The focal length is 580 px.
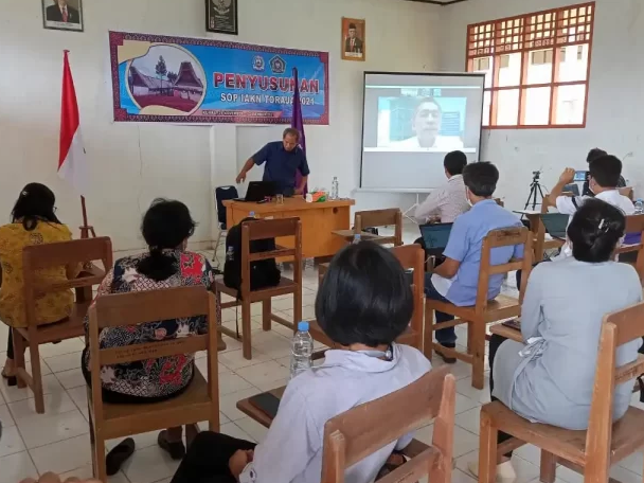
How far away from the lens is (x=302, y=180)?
584 cm

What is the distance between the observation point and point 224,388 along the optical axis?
2.97 meters

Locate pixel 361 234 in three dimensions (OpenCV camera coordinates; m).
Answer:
(0.27, -0.05, 3.91)

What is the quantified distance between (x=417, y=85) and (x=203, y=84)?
273cm

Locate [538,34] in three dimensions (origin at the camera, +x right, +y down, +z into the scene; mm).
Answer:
(2545, -2435, 6800)

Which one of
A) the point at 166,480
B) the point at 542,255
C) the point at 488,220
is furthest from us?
the point at 542,255

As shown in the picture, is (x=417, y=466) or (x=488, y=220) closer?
(x=417, y=466)

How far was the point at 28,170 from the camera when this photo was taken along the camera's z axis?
5299 mm

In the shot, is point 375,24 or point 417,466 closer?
point 417,466

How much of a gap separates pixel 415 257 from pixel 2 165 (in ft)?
14.0

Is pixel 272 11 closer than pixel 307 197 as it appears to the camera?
No

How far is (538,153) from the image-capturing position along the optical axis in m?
6.96

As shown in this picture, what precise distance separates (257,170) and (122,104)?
5.47 feet

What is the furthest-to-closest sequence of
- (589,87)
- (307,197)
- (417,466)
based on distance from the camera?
(589,87) > (307,197) > (417,466)

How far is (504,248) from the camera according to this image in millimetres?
2991

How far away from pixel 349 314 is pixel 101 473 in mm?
1125

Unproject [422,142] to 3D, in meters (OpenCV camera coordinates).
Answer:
(1.27, -1.26, 7.40)

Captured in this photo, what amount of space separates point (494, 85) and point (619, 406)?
6.28m

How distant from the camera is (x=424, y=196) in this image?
7882 millimetres

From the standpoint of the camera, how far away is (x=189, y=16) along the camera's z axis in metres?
5.92

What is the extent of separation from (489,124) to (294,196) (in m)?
3.44

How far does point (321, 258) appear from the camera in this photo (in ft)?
16.7

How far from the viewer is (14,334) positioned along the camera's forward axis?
2899 millimetres
